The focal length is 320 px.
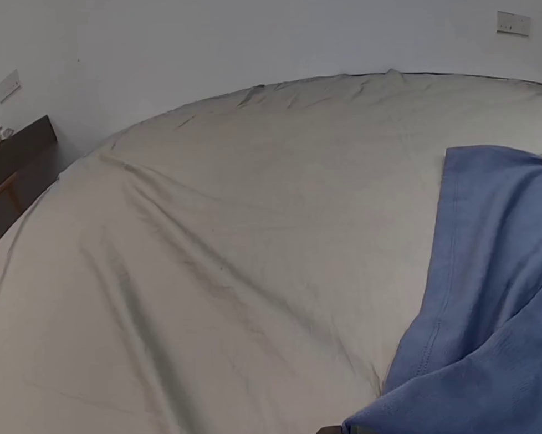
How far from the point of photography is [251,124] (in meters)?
0.71

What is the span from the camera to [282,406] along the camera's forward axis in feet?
0.52

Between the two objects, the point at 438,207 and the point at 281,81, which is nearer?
the point at 438,207

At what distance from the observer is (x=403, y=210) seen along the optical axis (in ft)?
0.98

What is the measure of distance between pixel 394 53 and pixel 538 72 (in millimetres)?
679

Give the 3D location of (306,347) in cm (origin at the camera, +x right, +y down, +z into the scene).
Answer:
(2.1, 8.4, 19.1)

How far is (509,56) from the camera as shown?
3.231 feet

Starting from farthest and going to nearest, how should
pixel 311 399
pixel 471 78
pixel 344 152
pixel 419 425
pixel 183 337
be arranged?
pixel 471 78 → pixel 344 152 → pixel 183 337 → pixel 311 399 → pixel 419 425

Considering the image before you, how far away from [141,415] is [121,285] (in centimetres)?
15.8

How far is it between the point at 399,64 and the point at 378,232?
109.1 cm

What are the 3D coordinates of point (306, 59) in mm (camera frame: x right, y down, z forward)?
(102, -602, 1123)

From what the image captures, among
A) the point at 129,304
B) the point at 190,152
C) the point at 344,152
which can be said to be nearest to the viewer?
the point at 129,304

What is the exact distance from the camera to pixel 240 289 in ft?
0.83

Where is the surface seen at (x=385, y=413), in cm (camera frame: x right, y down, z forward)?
(5.0, 8.8, 11.6)

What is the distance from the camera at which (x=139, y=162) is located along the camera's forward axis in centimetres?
69.7

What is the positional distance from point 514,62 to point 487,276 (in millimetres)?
1371

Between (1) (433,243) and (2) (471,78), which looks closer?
(1) (433,243)

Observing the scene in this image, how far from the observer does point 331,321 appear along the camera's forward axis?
0.668 ft

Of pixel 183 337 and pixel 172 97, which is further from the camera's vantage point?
pixel 172 97

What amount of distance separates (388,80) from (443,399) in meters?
1.05

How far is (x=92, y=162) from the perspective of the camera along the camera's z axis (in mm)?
914

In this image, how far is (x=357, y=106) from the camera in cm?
68.5

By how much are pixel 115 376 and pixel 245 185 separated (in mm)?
281
